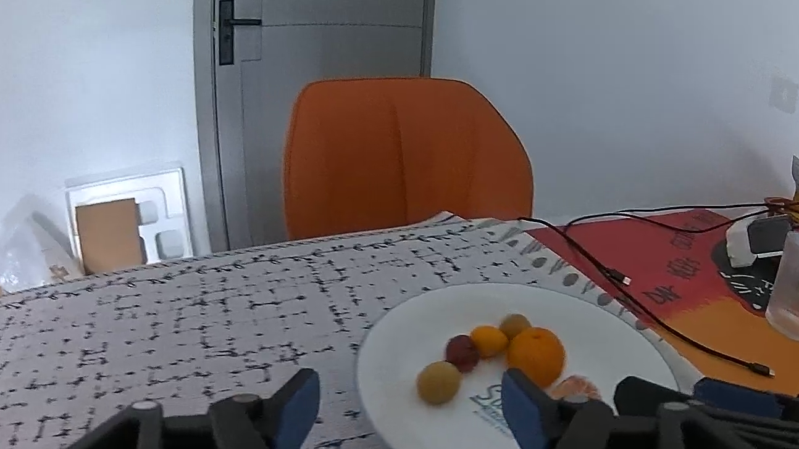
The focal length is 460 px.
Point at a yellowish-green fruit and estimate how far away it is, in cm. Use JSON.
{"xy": [438, 382], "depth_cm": 27.8}
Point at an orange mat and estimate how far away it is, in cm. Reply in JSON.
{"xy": [745, 332], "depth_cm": 38.2}
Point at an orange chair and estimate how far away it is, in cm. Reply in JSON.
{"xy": [405, 152], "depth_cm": 81.3}
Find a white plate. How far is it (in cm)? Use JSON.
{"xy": [622, 345], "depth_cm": 30.6}
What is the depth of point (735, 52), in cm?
62.0
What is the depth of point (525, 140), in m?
1.262
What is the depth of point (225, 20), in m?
1.290
